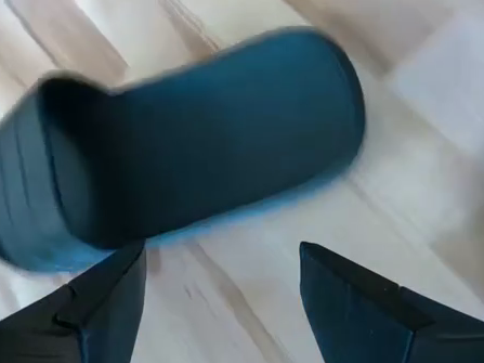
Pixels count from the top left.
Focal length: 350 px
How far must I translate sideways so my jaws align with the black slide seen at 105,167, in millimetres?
left 60
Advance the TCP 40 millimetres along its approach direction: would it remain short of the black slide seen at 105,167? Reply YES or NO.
YES
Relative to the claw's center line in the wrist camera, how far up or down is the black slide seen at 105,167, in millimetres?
up 6
